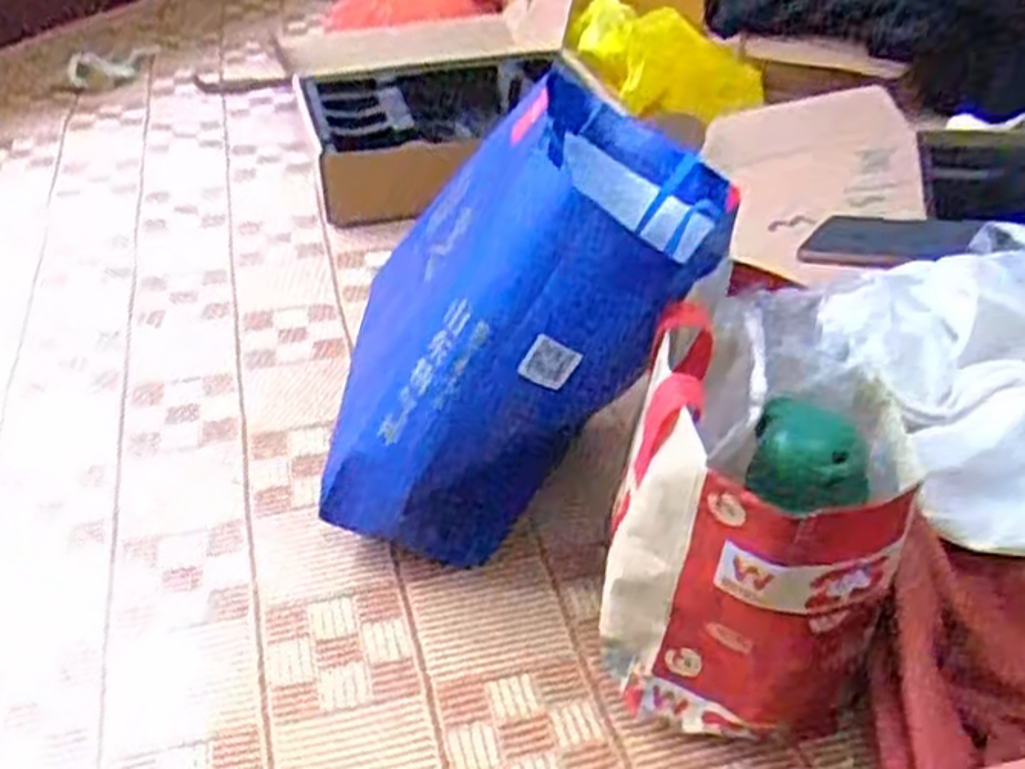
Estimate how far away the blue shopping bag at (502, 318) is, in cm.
86.2
